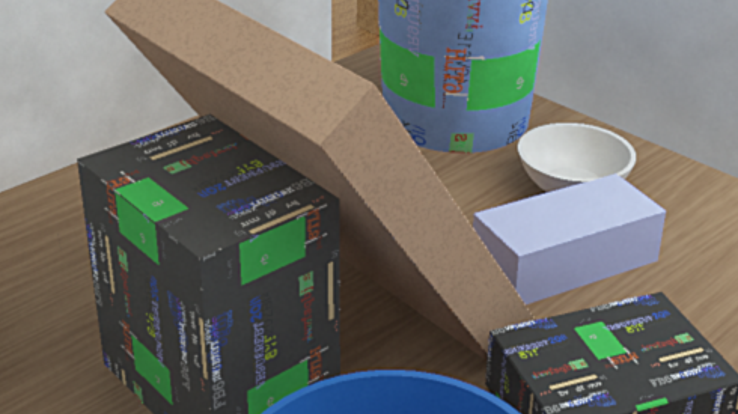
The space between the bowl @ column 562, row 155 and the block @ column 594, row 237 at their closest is 0.8 centimetres.
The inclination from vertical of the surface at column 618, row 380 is 90°.
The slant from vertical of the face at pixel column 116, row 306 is 0°.
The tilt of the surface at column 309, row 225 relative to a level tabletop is 90°.
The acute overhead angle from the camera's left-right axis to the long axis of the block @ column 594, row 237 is 27°.
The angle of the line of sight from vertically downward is 58°.
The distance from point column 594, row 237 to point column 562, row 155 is 14.2 centimetres.
